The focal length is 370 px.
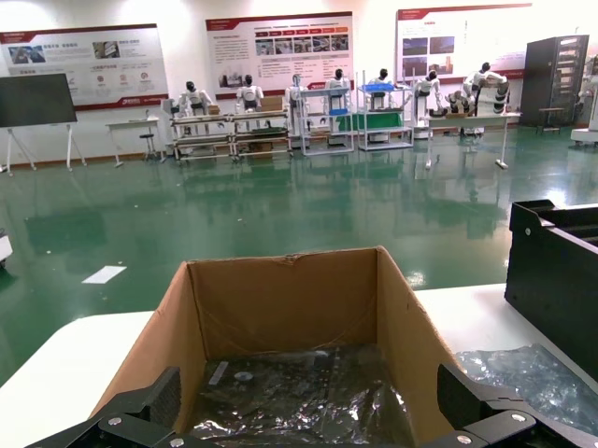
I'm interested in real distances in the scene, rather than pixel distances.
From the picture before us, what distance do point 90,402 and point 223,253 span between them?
2377 millimetres

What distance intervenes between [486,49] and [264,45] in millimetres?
3924

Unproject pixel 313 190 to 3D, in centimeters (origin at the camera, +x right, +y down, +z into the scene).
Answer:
(19.3, -35.6, 418.3)

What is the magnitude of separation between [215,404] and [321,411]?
0.119 metres

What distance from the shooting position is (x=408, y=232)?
2882mm

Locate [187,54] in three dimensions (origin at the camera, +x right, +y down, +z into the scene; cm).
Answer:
(-194.9, -299.7, 650.8)

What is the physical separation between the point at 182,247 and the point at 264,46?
5.056m

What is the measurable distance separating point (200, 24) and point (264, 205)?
4424 mm

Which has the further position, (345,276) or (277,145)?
(277,145)

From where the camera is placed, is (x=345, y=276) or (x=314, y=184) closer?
(x=345, y=276)

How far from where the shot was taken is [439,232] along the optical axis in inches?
111.72

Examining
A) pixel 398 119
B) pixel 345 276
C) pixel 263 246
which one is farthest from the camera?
pixel 398 119

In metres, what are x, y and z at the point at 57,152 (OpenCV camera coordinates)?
(-4.201, -1.225, 6.380)

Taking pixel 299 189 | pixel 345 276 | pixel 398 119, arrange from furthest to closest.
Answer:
pixel 398 119, pixel 299 189, pixel 345 276

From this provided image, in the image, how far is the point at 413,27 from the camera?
247.22 inches

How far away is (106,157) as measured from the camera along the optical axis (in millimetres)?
6661

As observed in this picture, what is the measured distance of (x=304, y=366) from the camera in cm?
45.6

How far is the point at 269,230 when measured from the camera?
316.4cm

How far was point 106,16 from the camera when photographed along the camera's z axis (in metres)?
6.070

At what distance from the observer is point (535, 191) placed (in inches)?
140.09

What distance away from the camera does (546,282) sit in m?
0.500

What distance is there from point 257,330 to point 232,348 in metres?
0.043

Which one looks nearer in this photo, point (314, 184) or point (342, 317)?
point (342, 317)
